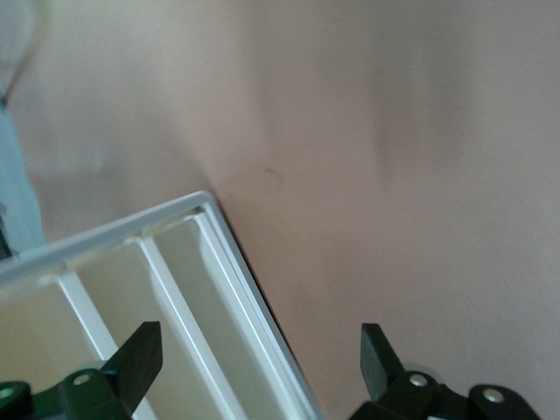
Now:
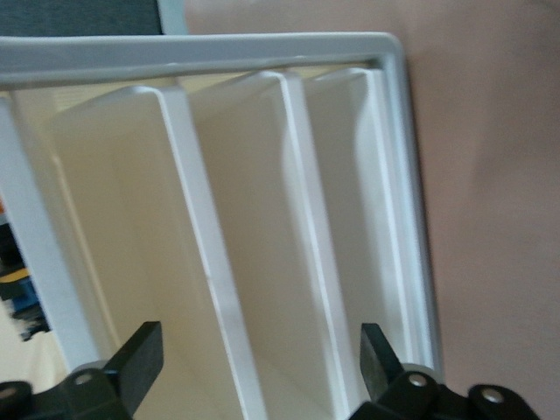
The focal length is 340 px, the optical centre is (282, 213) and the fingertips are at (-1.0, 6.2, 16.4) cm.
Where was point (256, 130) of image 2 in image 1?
[128, 274]
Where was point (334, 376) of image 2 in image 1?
out of view
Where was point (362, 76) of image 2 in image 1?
[193, 219]
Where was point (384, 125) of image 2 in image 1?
[215, 243]
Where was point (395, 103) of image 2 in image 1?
[218, 228]
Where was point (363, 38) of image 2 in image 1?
[186, 199]
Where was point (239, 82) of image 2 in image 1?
[110, 251]
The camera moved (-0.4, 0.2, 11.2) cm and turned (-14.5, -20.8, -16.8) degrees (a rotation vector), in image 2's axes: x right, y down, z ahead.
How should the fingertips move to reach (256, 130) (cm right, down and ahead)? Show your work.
Same point in image 1: (128, 274)
Lens distortion: small
Without the rotation = (128, 274) rotated by (14.5, 20.8, 16.8) degrees = (262, 160)
Parallax in y = 160 − 130 = 30 px
Pixels from centre = 160 − 213 = -53 px
Depth = (focal length × move down − pixels from centre × move ahead) / parallax = (340 × 0.2 − (-53) × 11.2) / 30 = (68 − (-593.6)) / 30 = 661.6 / 30 = 22.1 cm
Right of the camera = (x − centre x) × depth / focal length = (256 − 282) × 22.1 / 340 = -1.7 cm
Down from the camera = (y − centre y) × depth / focal length = (130 − 213) × 22.1 / 340 = -5.4 cm
Offset = (right, down, depth) − fingertips = (-1.7, -5.4, 22.1) − (-1.0, 6.2, 16.4) = (-0.7, -11.6, 5.7) cm
Would closing now pinch that exact spot? no
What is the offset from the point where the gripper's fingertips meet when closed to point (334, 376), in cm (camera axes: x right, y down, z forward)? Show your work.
Same point in image 1: out of view, so can't triangulate
Estimated depth ≈ 22.6 cm
Right of the camera = (x − centre x) × depth / focal length = (334 − 282) × 22.6 / 340 = 3.5 cm
Down from the camera = (y − centre y) × depth / focal length = (376 − 213) × 22.6 / 340 = 10.8 cm
Offset = (right, down, depth) − fingertips = (3.5, 10.8, 22.6) − (-1.0, 6.2, 16.4) = (4.5, 4.6, 6.2) cm
Would closing now pinch that exact spot? no
